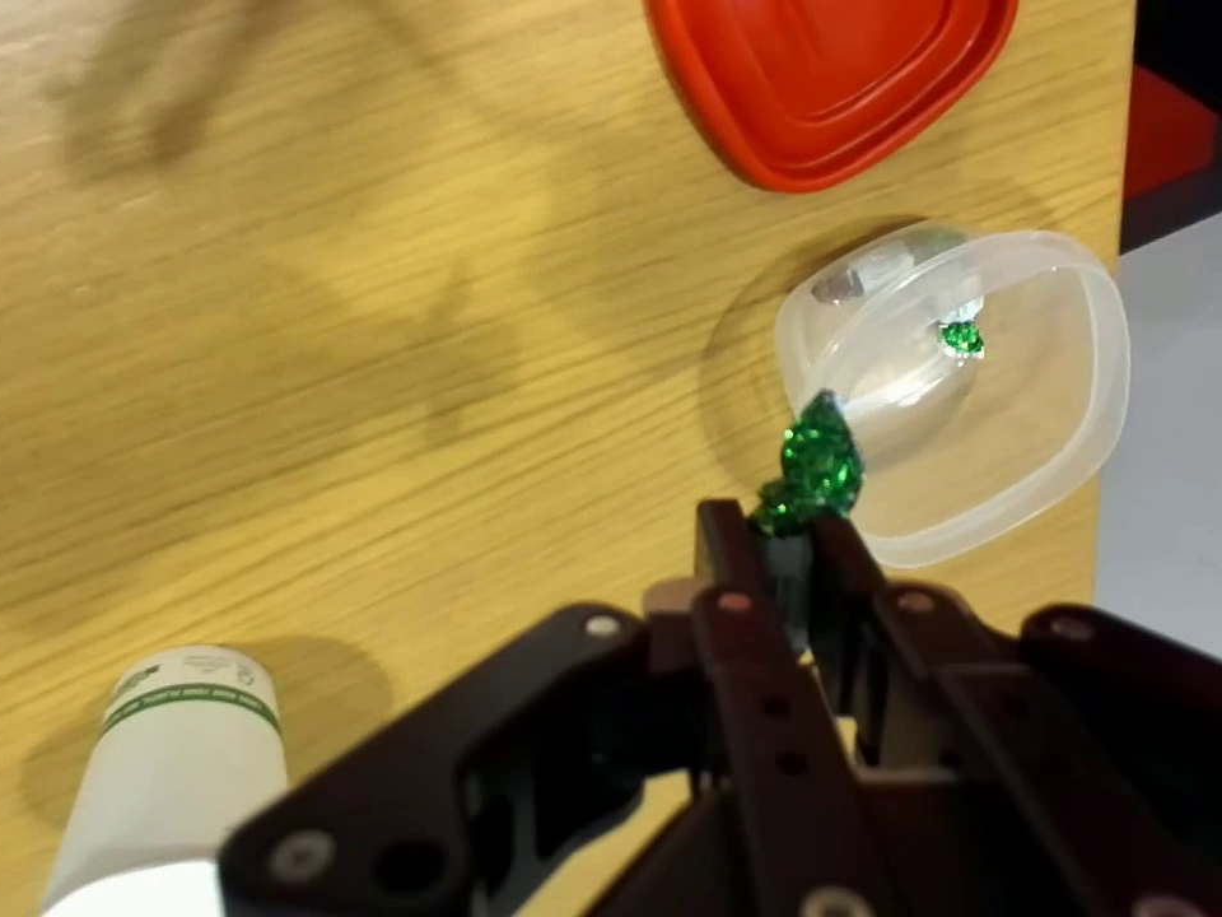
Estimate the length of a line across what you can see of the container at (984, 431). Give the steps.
Real span ≈ 12.4 cm
Edge pixels: (891, 233), (1043, 510)
Apparent span = sqrt((1043 - 891)^2 + (510 - 233)^2) = 316 px
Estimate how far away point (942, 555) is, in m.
0.36
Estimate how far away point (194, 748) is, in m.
0.33
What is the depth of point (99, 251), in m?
0.28
